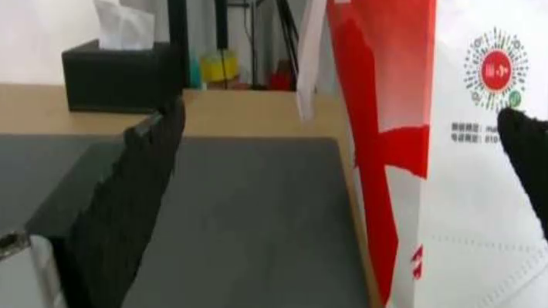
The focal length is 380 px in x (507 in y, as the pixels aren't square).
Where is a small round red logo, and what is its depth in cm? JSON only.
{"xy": [495, 66], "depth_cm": 26.6}
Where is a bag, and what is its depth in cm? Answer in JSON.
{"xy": [446, 4], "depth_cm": 26.4}
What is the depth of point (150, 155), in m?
0.099
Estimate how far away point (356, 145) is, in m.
0.346
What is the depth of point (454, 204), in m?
0.283
